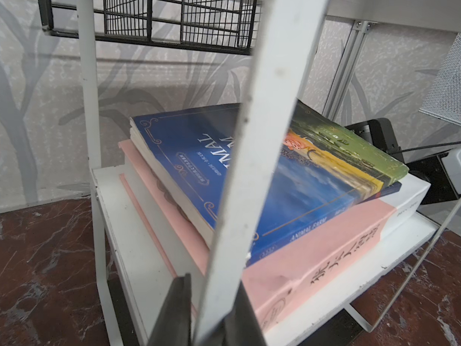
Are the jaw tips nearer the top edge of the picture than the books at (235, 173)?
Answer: no
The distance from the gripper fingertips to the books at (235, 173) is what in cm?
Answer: 6.4cm
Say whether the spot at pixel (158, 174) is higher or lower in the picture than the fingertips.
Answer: higher
